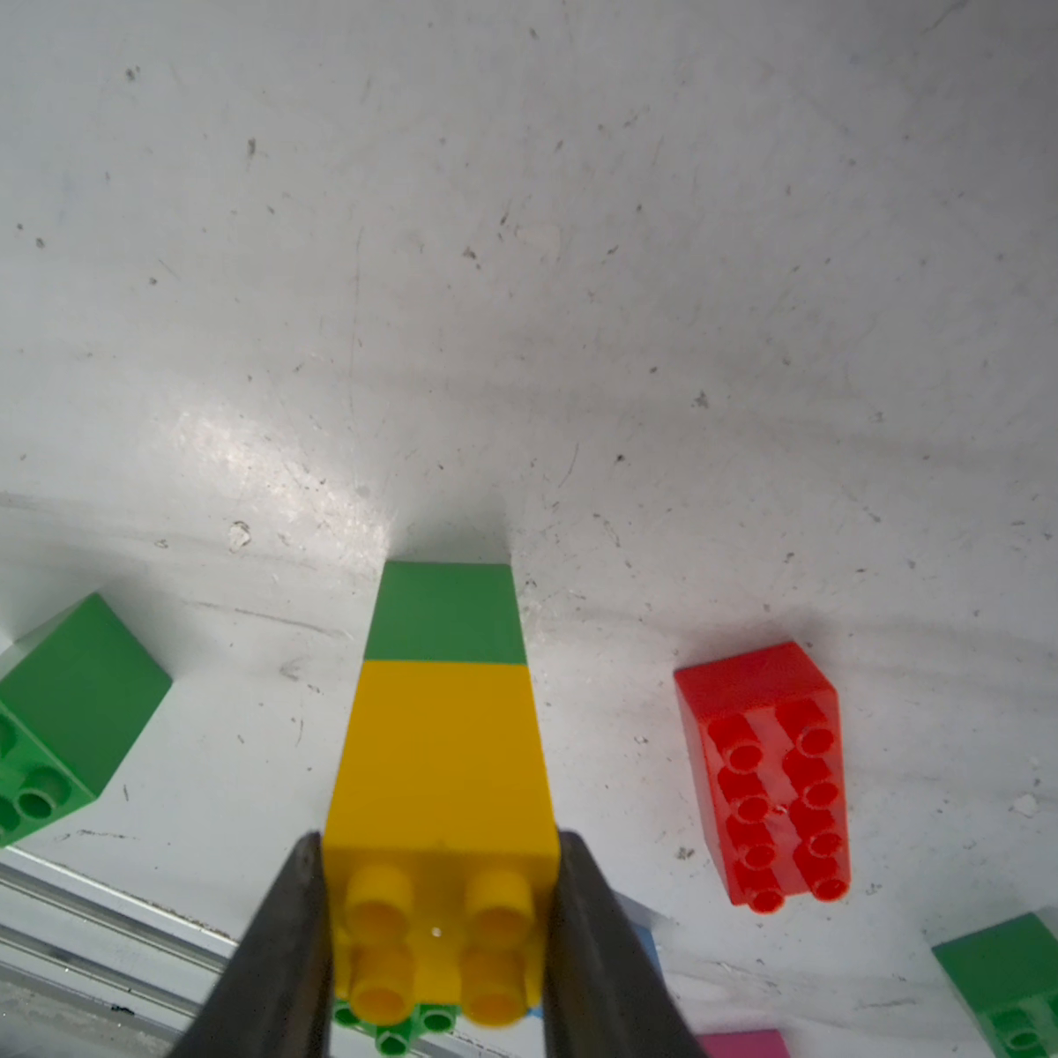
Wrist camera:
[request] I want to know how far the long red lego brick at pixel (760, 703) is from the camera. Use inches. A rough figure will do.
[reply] roughly 6 in
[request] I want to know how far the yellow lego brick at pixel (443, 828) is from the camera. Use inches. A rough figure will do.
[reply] roughly 4 in
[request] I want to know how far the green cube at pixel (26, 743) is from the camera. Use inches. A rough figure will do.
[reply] roughly 5 in
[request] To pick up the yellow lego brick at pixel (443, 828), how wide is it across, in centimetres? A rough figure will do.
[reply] roughly 3 cm
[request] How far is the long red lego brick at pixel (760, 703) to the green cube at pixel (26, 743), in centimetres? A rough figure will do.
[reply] roughly 16 cm
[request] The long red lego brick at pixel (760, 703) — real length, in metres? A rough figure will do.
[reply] roughly 0.06 m
